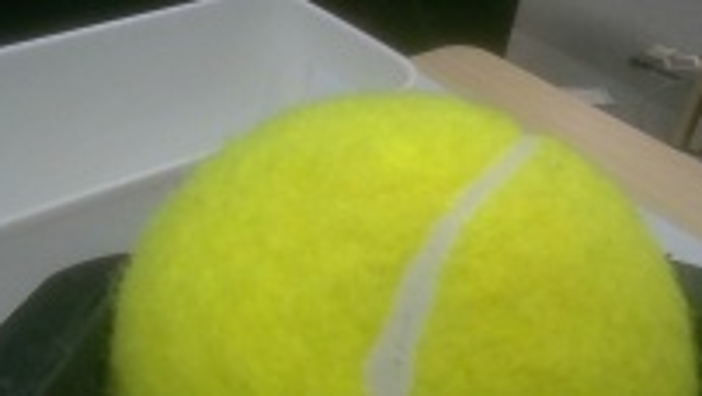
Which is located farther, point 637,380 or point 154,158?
point 154,158

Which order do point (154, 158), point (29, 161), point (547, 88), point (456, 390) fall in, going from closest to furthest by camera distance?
1. point (456, 390)
2. point (29, 161)
3. point (154, 158)
4. point (547, 88)

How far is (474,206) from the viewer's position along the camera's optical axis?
0.067m

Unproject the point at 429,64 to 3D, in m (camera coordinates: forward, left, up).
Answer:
(0.530, -0.053, 0.091)

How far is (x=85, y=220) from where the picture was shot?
0.636 feet

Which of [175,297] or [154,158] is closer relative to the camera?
[175,297]

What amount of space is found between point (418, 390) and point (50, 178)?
0.824 feet

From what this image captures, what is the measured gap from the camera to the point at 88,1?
1197 millimetres

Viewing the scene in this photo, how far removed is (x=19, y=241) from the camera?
0.184m

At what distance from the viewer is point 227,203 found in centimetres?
7.2

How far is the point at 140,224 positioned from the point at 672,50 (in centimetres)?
216.7

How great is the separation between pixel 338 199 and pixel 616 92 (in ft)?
6.488

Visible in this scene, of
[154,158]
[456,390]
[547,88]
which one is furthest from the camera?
[547,88]

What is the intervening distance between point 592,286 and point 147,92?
0.818ft

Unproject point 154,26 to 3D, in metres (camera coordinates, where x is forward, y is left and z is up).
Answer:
(0.281, 0.073, 0.063)

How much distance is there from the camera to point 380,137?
0.071 meters

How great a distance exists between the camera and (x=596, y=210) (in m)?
0.075

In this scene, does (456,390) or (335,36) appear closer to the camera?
(456,390)

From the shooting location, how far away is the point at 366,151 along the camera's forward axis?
0.070m

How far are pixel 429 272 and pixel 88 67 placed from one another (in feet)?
0.778

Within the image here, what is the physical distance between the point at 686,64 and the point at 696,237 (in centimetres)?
185.1

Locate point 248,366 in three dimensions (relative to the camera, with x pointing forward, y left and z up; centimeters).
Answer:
(6.3, 0.9, -1.4)

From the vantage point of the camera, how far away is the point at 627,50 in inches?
83.21
